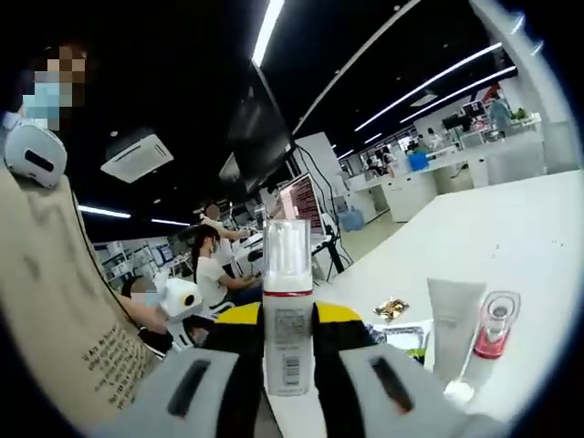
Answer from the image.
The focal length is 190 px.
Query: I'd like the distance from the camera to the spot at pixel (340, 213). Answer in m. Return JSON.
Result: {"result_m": 3.9}
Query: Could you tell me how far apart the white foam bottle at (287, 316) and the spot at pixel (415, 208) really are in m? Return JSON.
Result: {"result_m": 2.9}
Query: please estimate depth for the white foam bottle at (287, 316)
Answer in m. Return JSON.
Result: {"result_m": 0.1}
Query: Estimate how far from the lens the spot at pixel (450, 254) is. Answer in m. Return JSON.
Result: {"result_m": 0.4}
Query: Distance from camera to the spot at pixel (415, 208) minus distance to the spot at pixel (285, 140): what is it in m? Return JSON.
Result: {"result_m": 1.9}
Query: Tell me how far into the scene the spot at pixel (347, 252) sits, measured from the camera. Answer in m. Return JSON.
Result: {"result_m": 2.7}
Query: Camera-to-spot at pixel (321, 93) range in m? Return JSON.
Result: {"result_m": 2.9}
